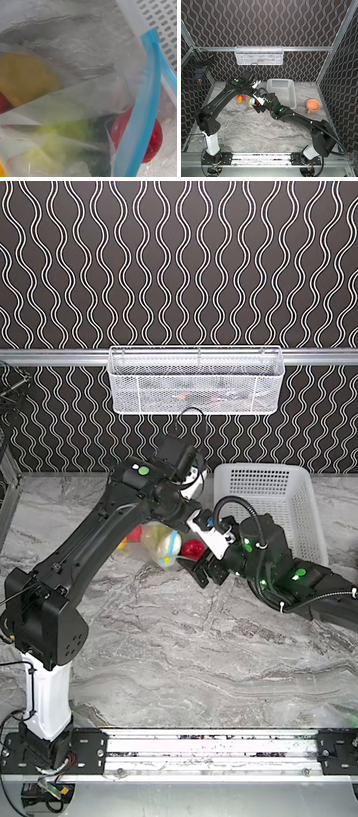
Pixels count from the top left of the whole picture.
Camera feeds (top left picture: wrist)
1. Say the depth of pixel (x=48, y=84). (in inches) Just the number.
12.0
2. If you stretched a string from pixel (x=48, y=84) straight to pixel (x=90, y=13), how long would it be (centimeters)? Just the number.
12.4
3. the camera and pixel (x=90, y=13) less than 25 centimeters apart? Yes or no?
no
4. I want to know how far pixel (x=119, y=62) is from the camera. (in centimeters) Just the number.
31.8
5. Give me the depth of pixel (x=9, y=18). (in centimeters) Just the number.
35.9
